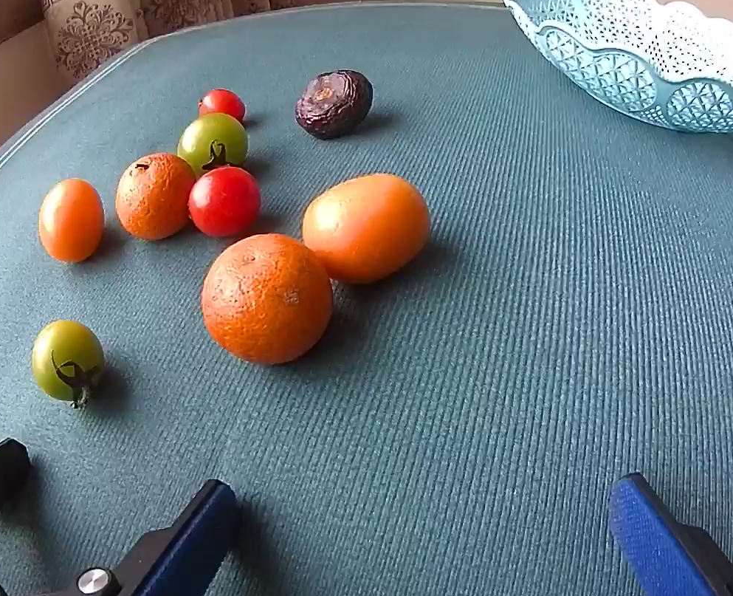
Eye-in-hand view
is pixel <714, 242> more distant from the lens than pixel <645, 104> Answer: No.
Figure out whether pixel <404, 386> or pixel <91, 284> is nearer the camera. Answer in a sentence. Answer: In this photo, of pixel <91, 284> and pixel <404, 386>, the one closer to the camera is pixel <404, 386>.
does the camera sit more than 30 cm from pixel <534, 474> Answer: No.
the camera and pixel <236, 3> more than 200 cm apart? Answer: No.
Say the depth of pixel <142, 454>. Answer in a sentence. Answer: Pixel <142, 454> has a depth from the camera of 12.4 cm.
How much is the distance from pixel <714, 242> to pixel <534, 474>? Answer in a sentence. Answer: Pixel <714, 242> and pixel <534, 474> are 13.6 cm apart.
